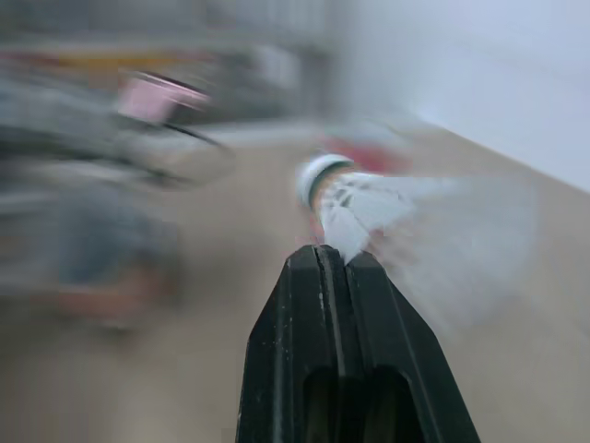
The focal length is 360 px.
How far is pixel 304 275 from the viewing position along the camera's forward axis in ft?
0.241

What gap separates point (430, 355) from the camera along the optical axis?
6.1 centimetres

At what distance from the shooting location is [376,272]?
0.075 m

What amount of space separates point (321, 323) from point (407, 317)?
0.016m

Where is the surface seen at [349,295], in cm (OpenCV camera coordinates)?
(1.0, 1.4, 7.1)

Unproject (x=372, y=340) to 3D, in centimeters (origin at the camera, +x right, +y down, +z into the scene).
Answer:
(1.3, 1.9, 6.0)

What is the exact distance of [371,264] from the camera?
3.08 inches

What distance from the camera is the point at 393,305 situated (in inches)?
2.63

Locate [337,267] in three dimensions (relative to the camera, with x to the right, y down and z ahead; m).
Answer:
(0.009, 0.009, 0.079)

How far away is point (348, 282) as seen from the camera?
74mm

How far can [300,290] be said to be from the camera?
0.069 m

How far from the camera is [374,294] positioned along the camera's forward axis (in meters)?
0.069

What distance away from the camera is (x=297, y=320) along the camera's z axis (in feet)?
0.207
